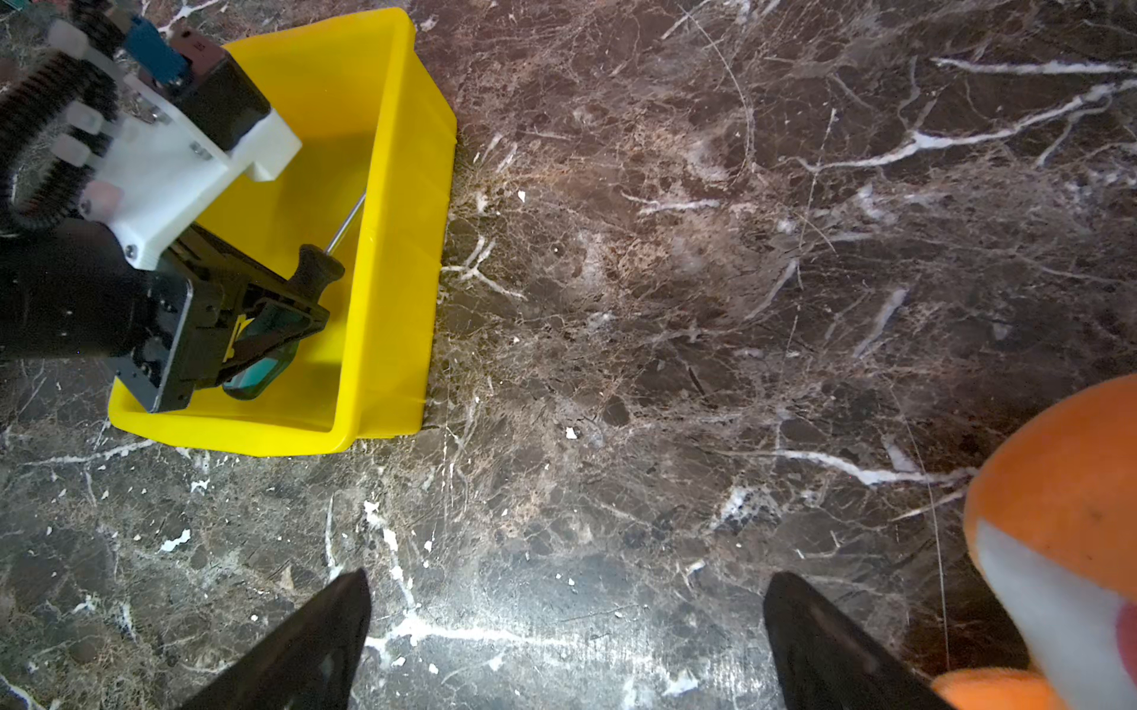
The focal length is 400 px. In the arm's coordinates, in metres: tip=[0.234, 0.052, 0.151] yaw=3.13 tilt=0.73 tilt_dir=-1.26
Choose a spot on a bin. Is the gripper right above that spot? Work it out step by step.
Bin: at (394, 246)
Spot straight below the gripper: (626, 510)
Offset right in the image ≈ -0.119 m
Offset up in the image ≈ 0.138 m
Image right, in the arm's axes = (cos(yaw), sin(yaw)) = (cos(3.13), sin(3.13)) = (-1.000, 0.012)
Image up, in the arm's axes = (-sin(yaw), cos(yaw)) = (-0.012, -1.000)
Move = offset right × image right + offset up × image up = -0.119 × (-1.000, 0.012) + 0.138 × (-0.012, -1.000) = (0.117, -0.139) m
New position = tip + move = (0.234, 0.052) + (0.117, -0.139) = (0.351, -0.087) m
Distance to move = √(0.117² + (-0.139)²) = 0.182 m
Lined up (within 0.02 m)? 0.182 ≥ 0.02, so no
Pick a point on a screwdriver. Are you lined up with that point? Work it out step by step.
Screwdriver: at (315, 267)
Spot straight below the gripper: (626, 510)
Offset right in the image ≈ -0.184 m
Offset up in the image ≈ 0.138 m
Image right, in the arm's axes = (cos(yaw), sin(yaw)) = (cos(3.13), sin(3.13)) = (-1.000, 0.012)
Image up, in the arm's axes = (-sin(yaw), cos(yaw)) = (-0.012, -1.000)
Move = offset right × image right + offset up × image up = -0.184 × (-1.000, 0.012) + 0.138 × (-0.012, -1.000) = (0.182, -0.140) m
New position = tip + move = (0.234, 0.052) + (0.182, -0.140) = (0.416, -0.088) m
Distance to move = √(0.182² + (-0.140)²) = 0.230 m
Lined up (within 0.02 m)? 0.230 ≥ 0.02, so no
